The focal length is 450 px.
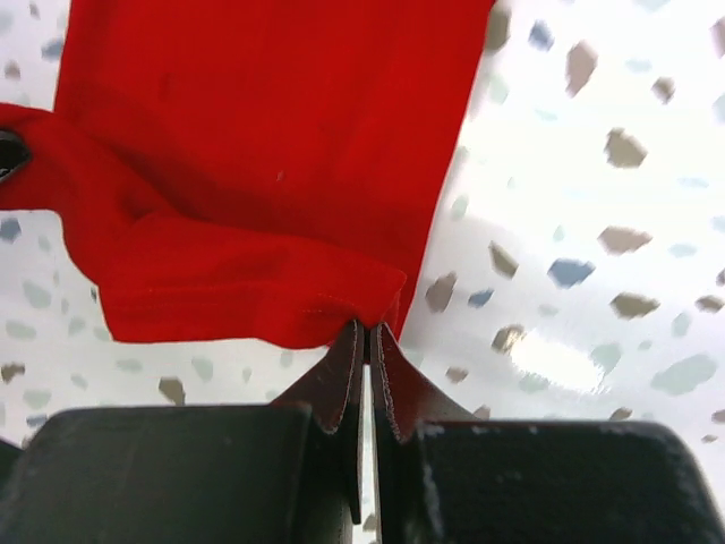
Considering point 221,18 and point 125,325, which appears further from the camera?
point 221,18

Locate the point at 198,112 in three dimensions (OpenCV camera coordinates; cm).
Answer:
(-8.5, -8.2, 21.8)

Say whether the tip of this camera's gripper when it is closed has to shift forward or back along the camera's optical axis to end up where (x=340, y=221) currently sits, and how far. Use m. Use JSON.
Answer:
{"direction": "forward", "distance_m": 0.063}

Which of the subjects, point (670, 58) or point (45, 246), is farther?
point (45, 246)

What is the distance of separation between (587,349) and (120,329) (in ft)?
0.662

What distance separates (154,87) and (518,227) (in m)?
0.190

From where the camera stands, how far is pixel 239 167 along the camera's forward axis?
8.54 inches

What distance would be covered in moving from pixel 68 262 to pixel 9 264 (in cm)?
4.1

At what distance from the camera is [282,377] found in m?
0.238

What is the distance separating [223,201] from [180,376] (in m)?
0.103

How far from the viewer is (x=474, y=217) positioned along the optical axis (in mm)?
207

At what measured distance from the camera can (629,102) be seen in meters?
0.187

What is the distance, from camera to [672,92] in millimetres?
184

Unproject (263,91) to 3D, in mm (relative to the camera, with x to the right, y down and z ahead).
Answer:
(-51, -89, 211)

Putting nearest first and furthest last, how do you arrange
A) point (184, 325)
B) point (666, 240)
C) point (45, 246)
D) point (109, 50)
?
point (184, 325)
point (666, 240)
point (109, 50)
point (45, 246)

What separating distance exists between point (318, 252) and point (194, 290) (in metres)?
0.047

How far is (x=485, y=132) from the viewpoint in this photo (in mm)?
200

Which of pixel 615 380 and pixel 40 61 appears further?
pixel 40 61

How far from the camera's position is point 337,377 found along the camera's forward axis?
0.095 meters

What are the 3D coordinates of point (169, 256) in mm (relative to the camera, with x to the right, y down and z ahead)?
(-75, -8, 165)

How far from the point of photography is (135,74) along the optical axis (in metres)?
0.220

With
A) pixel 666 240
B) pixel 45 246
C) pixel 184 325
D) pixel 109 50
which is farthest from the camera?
pixel 45 246

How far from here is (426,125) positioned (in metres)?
0.201

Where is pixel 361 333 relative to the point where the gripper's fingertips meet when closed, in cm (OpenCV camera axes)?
(-0.1, -0.2, -1.8)

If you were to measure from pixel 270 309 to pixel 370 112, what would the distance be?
0.103m

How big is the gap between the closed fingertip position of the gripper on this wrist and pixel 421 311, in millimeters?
74

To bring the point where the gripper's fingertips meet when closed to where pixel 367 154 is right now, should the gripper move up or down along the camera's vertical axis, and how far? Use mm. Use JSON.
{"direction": "up", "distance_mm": 75}
